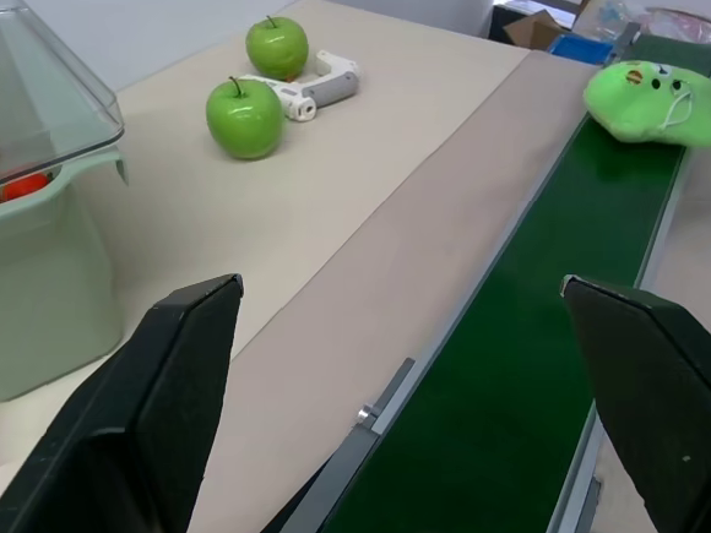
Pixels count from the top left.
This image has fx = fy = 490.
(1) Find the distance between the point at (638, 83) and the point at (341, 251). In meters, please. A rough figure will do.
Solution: 0.26 meters
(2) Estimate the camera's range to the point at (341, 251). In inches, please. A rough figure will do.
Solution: 15 inches
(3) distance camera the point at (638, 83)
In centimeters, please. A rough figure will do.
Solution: 35 centimeters
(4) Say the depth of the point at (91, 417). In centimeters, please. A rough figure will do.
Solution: 6 centimeters
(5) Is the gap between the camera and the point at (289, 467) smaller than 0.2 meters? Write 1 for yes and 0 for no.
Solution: 0
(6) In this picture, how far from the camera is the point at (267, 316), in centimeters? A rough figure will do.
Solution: 34 centimeters
